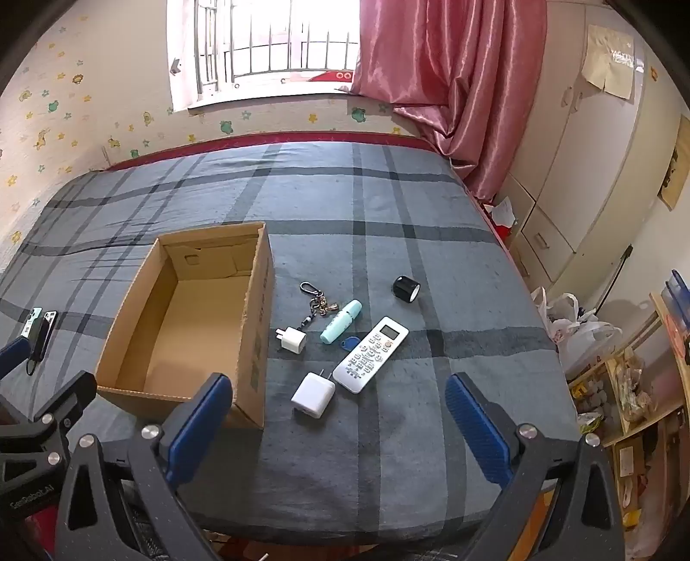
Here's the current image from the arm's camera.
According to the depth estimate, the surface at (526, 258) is 43.5 inches from the camera.
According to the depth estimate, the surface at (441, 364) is 14.8 inches from the camera.
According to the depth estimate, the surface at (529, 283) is 43.1 inches from the camera.
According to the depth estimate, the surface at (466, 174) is 46.2 inches from the camera.
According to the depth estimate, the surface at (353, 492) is 10.3 inches from the camera.
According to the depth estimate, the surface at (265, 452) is 11.4 inches from the camera.
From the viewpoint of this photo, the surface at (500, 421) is 3.0 inches away.
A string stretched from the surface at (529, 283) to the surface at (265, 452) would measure 53.3 inches.
